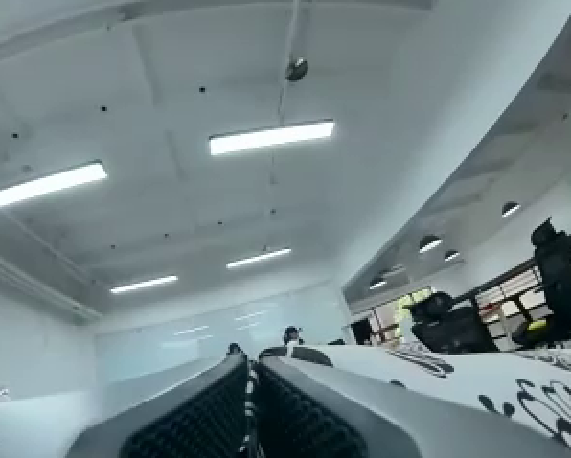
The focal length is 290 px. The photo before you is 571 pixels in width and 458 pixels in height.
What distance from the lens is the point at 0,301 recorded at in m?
2.857

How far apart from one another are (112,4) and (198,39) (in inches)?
34.09

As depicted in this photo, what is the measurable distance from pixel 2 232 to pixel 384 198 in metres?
5.708

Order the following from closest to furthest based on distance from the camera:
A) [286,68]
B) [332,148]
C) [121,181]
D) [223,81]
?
[286,68] → [223,81] → [121,181] → [332,148]

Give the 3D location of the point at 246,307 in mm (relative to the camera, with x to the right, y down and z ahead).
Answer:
(-793, 1629, 5817)

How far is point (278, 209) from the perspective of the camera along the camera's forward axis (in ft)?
17.965

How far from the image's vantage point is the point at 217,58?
246.7 centimetres

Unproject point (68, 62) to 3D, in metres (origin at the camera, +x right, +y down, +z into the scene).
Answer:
(-1.889, -1.464, 1.874)

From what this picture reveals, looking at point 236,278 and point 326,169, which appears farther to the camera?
point 236,278

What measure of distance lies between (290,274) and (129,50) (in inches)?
203.08

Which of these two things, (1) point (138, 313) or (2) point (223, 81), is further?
(1) point (138, 313)

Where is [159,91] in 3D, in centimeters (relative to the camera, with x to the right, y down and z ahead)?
(-125.6, -140.0, 255.2)

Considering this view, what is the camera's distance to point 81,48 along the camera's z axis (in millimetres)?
1830

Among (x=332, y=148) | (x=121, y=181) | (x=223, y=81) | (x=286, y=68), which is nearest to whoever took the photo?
(x=286, y=68)

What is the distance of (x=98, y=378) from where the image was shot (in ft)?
15.350

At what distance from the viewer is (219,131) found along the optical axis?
3355 mm

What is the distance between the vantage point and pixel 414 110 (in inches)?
124.04

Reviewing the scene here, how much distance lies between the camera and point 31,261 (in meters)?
3.633

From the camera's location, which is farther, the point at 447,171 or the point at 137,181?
the point at 137,181

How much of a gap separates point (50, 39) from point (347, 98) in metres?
3.262

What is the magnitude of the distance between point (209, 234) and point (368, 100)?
12.157 ft

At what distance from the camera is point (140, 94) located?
8.229ft

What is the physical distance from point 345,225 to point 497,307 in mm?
3310
